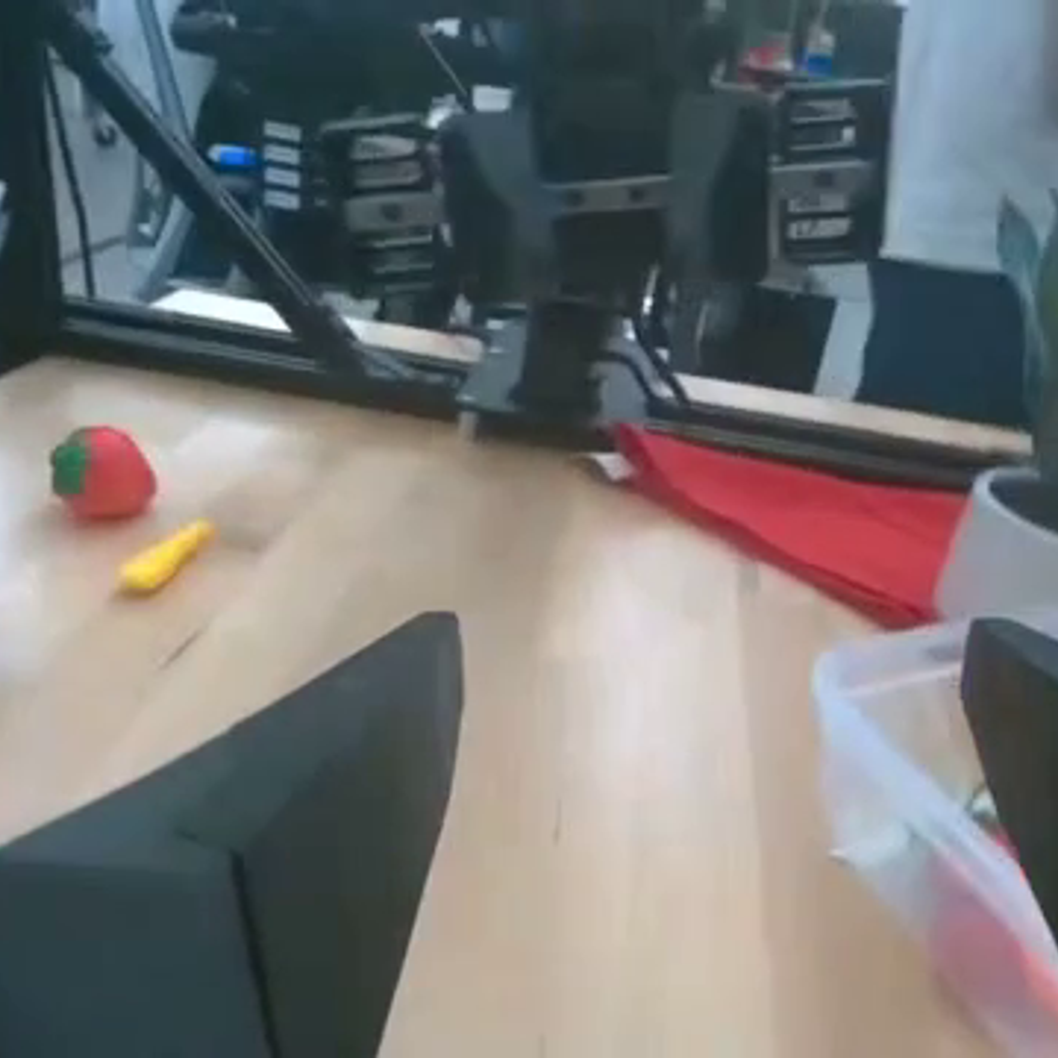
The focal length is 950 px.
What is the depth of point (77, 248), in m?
0.663
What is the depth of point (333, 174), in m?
0.309
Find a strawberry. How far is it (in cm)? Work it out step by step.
Position in the image: (101, 468)
Endpoints: (102, 427), (102, 518)
Size in pixels = 518 − 427 = 91 px
True size ≈ 4.4 cm
Distance from the camera = focal length × true size / size in pixels = 950 × 4.4 / 91 = 45.9 cm
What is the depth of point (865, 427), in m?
0.741
